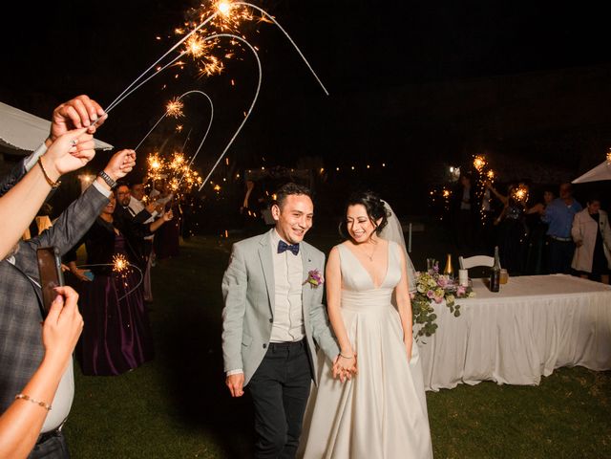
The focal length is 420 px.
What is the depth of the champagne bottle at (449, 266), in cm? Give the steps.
Opposite edges: (449, 253), (449, 276)
Physical size ≈ 27.8 cm
Size in the image = 276 - 253 = 23 px
Depth = focal length * physical size / size in the image = 420 * 27.8 / 23 = 507.7 cm
